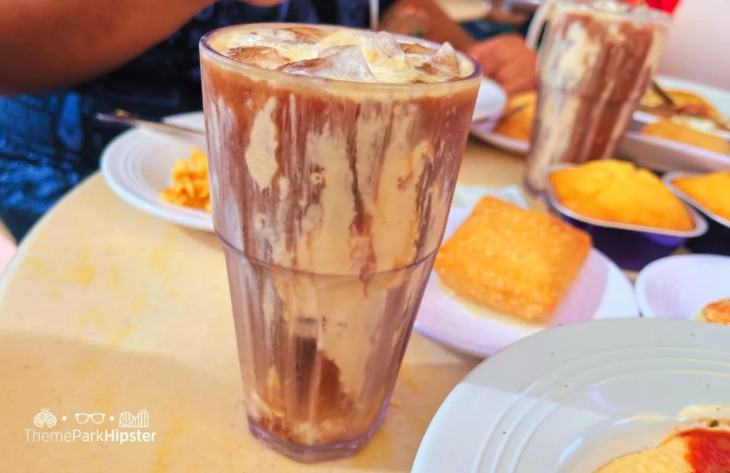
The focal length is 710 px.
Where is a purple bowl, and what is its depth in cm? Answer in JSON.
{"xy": [624, 234], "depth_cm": 41.9}
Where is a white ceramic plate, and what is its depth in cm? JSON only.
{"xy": [504, 330], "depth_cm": 35.4}
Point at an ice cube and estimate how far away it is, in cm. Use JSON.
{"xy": [335, 65], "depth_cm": 23.3}
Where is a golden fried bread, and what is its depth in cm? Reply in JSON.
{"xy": [513, 260], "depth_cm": 37.8}
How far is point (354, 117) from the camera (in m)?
0.227
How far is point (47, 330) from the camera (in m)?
0.319
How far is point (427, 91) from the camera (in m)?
0.228
